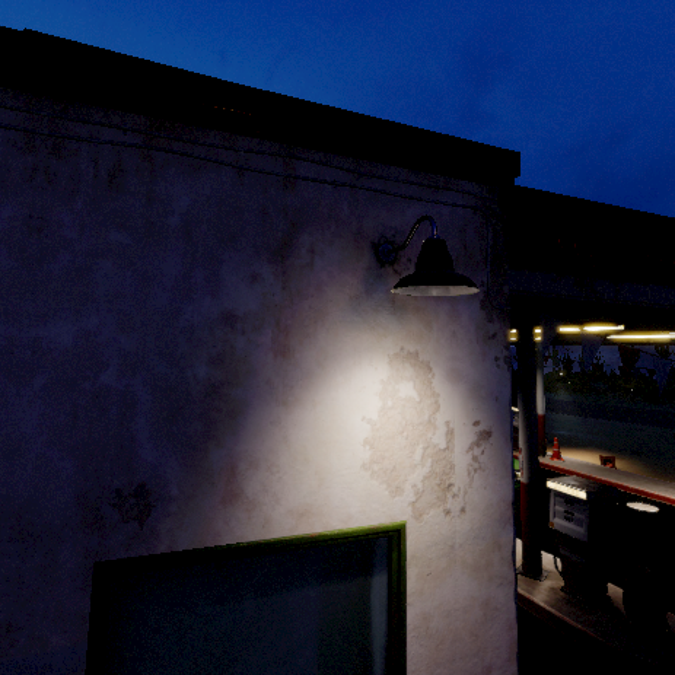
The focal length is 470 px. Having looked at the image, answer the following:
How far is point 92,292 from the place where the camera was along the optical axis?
2260 millimetres

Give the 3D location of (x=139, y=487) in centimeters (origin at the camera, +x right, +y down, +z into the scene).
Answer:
(-99, 74, 236)

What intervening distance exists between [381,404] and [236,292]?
1.13 meters

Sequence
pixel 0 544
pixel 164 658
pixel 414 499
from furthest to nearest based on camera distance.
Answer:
pixel 414 499, pixel 164 658, pixel 0 544

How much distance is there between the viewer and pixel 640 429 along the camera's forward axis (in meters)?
23.5

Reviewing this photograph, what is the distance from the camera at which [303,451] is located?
2.74m

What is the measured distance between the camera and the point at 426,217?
8.49 feet

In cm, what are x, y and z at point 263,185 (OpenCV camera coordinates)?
(-44, -89, 264)

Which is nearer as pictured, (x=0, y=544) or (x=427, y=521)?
(x=0, y=544)

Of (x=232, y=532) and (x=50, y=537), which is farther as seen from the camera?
(x=232, y=532)

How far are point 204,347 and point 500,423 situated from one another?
210 centimetres

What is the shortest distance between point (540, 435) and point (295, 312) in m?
16.1

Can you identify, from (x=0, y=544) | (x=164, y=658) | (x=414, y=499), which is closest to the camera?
(x=0, y=544)

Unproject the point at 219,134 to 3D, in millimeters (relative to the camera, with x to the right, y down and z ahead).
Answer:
(-676, -1161, 2536)

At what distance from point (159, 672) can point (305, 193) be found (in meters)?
2.65

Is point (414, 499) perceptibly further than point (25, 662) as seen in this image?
Yes

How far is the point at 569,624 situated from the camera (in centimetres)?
653

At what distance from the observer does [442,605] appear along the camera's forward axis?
3.12m

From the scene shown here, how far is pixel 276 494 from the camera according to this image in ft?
8.73

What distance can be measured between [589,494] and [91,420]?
6751 millimetres

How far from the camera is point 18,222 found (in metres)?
2.12

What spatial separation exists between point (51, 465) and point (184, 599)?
974mm

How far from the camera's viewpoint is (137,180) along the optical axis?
2.35 metres
